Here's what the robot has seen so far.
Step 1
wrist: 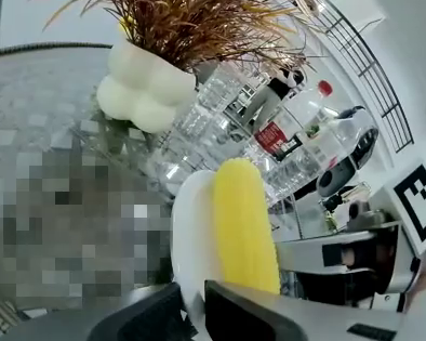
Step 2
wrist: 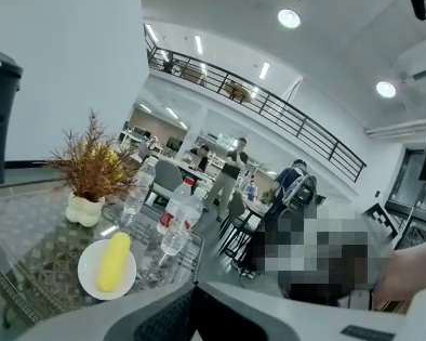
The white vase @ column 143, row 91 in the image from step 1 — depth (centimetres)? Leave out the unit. 14.7
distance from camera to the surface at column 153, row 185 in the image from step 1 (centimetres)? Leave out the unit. 15.7
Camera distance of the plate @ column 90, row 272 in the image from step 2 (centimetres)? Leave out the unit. 23.8
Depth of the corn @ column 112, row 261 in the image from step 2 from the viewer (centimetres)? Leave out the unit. 26.2
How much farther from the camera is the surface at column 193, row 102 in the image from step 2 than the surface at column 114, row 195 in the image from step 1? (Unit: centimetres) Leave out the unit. 471.9
